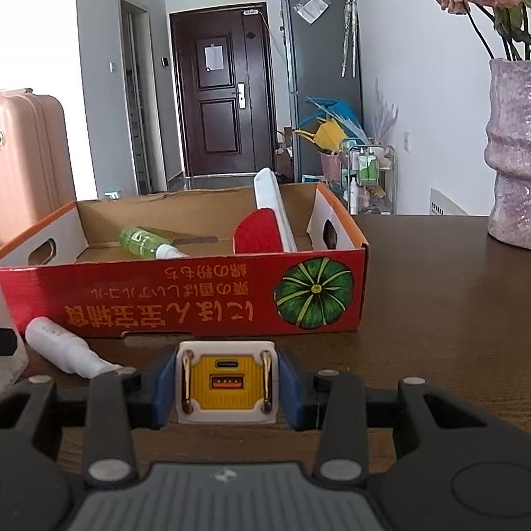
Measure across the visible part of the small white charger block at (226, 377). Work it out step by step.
True span ≈ 2.7 cm
Edges: (226, 340), (226, 423)
Span in pixels = 423 - 340 = 83 px
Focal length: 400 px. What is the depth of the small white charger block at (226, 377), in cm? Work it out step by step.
Depth = focal length * true span / span in pixels = 400 * 2.7 / 83 = 13.0 cm
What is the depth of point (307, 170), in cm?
298.3
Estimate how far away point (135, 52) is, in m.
3.570
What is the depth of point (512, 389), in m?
0.207
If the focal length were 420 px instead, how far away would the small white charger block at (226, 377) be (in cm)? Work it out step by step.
Depth = focal length * true span / span in pixels = 420 * 2.7 / 83 = 13.7 cm
